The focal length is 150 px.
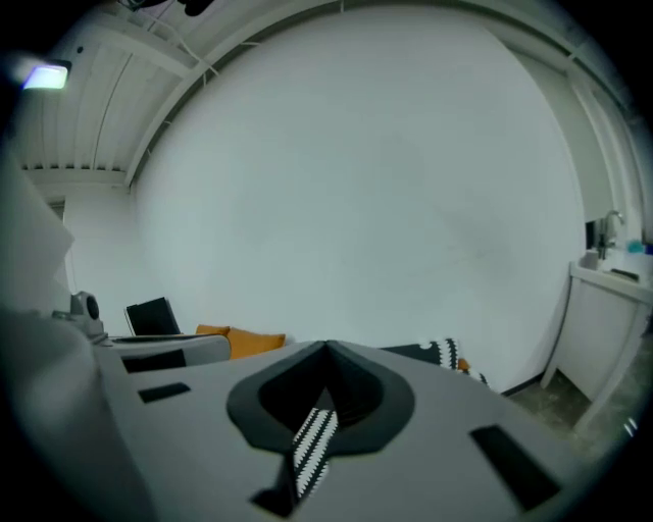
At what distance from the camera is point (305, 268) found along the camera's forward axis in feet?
1.912

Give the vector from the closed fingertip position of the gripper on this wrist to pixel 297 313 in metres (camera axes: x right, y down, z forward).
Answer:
(-0.119, 0.163, 0.519)

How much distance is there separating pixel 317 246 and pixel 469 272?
554mm

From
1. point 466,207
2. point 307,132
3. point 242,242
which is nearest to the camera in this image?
point 466,207

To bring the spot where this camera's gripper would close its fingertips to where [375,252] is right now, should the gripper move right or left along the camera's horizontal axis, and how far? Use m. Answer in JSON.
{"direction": "right", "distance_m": 0.171}

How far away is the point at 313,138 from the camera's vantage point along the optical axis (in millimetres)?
492

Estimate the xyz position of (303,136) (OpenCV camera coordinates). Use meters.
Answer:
(-0.093, -0.495, 0.500)

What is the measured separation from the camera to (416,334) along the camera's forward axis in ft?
1.647

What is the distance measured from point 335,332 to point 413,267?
15.38 inches

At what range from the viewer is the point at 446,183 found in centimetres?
40.1

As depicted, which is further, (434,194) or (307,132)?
(307,132)

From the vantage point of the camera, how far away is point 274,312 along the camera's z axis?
65.6 centimetres

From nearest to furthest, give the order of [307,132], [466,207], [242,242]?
[466,207]
[307,132]
[242,242]

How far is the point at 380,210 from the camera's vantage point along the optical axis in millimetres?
479

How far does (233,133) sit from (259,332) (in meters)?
1.050

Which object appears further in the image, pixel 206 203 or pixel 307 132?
pixel 206 203

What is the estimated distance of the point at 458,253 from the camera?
0.427 metres

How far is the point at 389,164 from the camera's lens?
0.444 m

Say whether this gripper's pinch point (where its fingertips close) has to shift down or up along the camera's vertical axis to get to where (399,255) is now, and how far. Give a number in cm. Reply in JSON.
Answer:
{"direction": "up", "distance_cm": 7.6}

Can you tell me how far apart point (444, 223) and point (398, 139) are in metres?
0.328

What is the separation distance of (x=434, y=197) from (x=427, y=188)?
38mm

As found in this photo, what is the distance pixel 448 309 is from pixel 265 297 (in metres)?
0.739

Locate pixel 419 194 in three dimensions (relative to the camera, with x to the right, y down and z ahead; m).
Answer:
(0.301, -0.223, 0.435)

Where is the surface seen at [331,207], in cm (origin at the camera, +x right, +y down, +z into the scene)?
(1.3, -19.3, 52.1)

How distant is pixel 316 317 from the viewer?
605 mm

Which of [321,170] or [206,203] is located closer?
[321,170]

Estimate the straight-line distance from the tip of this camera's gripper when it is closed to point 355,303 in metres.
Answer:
0.469
